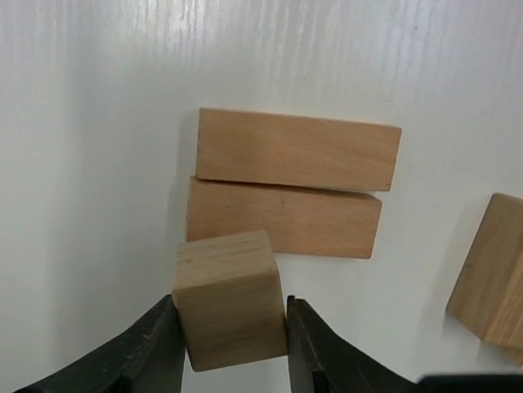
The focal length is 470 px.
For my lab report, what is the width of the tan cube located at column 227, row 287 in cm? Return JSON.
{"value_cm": 3.0}

